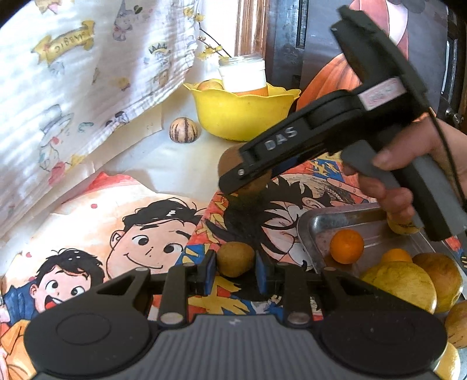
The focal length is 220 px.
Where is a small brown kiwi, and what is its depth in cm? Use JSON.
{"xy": [234, 256], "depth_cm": 14.1}
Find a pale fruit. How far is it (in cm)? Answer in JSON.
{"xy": [401, 279], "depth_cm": 10.9}
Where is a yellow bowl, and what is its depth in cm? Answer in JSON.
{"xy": [227, 115], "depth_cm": 33.4}
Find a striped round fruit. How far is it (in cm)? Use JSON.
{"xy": [184, 129], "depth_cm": 35.6}
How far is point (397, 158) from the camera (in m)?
0.113
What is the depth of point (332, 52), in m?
0.534
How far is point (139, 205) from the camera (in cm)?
22.6
